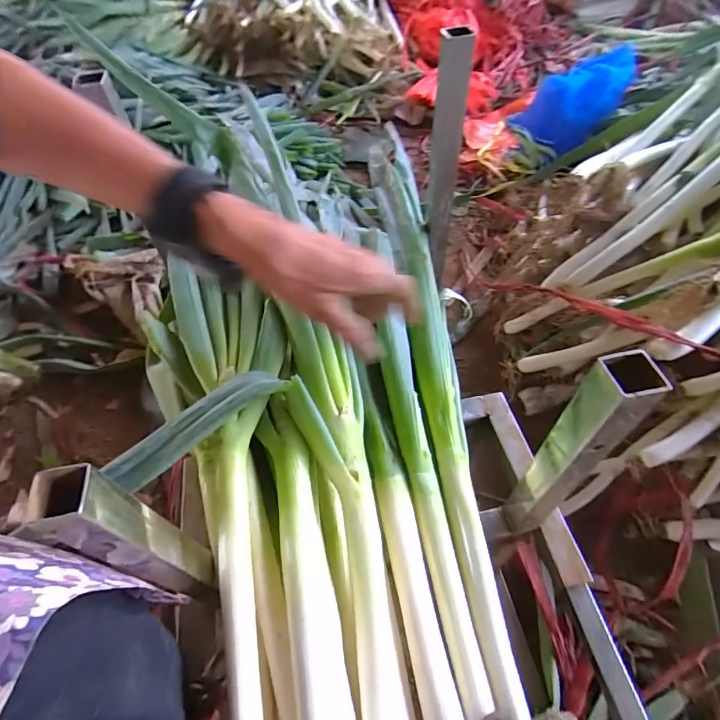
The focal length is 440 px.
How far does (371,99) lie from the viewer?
122.6cm

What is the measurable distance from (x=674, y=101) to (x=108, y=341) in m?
1.015

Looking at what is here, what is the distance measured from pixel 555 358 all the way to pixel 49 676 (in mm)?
591

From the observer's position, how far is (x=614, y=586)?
0.511 m

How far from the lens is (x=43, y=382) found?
73.2cm

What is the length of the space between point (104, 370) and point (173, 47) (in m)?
1.164

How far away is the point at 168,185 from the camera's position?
27.5cm

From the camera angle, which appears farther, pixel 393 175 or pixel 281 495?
pixel 393 175

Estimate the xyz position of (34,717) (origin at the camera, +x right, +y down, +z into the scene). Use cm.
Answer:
(-11.4, 12.5, 15.5)

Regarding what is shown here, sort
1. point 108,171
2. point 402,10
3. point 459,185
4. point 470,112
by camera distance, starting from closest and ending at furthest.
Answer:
point 108,171
point 459,185
point 470,112
point 402,10

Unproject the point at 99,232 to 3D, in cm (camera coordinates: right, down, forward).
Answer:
(-53.4, -26.1, 90.5)

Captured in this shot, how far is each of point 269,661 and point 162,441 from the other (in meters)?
0.173

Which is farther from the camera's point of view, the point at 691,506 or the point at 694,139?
the point at 694,139

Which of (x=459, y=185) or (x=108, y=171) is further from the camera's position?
(x=459, y=185)

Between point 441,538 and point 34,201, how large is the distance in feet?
3.520

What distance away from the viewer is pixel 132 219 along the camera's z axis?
3.198 ft

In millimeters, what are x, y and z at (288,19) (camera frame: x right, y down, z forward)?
(-206, -979, 1271)

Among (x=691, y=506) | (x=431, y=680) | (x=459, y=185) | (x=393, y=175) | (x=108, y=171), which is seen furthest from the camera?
(x=459, y=185)

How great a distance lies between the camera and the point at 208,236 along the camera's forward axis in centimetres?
28.0

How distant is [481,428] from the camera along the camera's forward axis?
1.544ft

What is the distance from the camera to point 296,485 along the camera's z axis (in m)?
0.340

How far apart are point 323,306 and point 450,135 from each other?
0.839 ft

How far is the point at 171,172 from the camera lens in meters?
0.273
